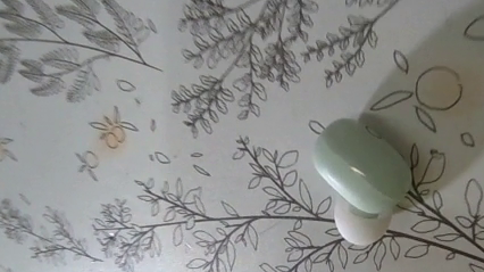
**Question:** Give me the width of the pale earbud @ (367, 172), please. Give it in millimetres. Reply in plain English.
**Answer:** The real width of the pale earbud @ (367, 172) is roughly 16 mm.

**Question:** Sanity check: how long is the pale earbud @ (367, 172) really (millimetres)? Reply in plain English.
**Answer:** The estimated length of the pale earbud @ (367, 172) is 27 mm.

